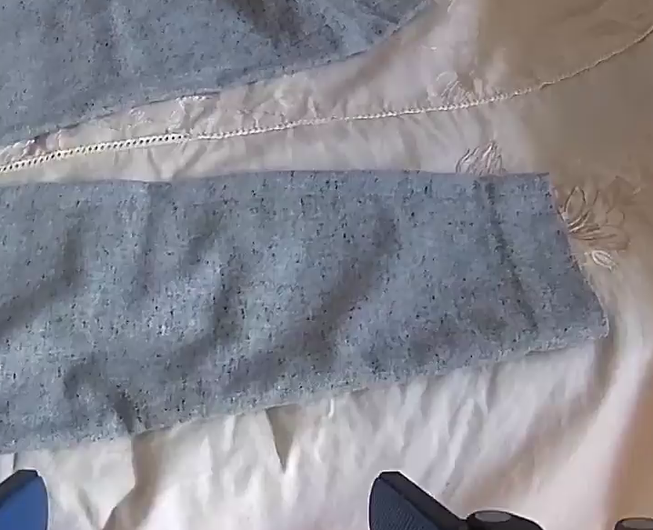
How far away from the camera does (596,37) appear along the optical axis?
1.741 feet

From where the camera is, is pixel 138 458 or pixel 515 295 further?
pixel 515 295

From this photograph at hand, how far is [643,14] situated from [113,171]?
44.4 cm

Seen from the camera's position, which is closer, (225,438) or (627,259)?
(225,438)

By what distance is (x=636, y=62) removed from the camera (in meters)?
0.497

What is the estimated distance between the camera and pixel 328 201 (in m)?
0.449

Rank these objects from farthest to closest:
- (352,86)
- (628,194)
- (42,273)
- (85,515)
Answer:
(352,86) → (628,194) → (42,273) → (85,515)

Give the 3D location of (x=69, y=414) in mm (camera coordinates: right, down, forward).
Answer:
(-142, 83, 353)

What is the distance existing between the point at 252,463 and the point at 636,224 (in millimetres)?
312

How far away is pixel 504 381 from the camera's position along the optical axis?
39.7 centimetres

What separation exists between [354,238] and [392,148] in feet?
0.283

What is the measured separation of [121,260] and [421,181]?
0.681 feet

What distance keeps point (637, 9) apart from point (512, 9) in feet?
0.393

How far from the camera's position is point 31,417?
1.134 feet

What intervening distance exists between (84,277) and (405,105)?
0.272m

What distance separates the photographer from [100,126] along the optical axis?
462 millimetres

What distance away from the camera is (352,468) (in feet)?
1.216

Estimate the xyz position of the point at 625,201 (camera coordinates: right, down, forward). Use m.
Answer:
(0.218, -0.048, 0.460)

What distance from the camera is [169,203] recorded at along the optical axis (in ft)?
1.433

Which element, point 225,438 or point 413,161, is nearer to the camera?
point 225,438

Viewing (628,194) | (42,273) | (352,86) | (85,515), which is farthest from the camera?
(352,86)

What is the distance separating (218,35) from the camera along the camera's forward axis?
0.532 m

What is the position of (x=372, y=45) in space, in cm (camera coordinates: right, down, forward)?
(4.2, -18.1, 54.5)
